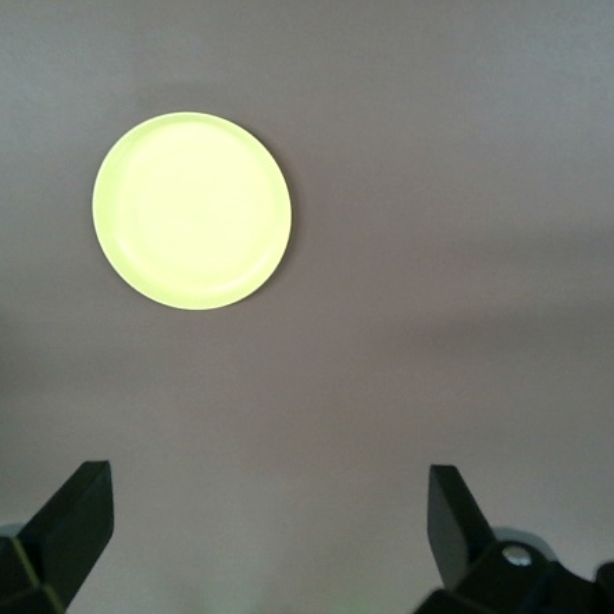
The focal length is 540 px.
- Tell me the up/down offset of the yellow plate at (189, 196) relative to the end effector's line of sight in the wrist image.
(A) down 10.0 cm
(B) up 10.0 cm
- B
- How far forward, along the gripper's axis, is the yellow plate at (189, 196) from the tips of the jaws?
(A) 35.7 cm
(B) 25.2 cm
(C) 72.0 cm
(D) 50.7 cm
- A
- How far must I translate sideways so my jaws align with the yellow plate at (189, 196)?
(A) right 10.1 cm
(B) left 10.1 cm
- B
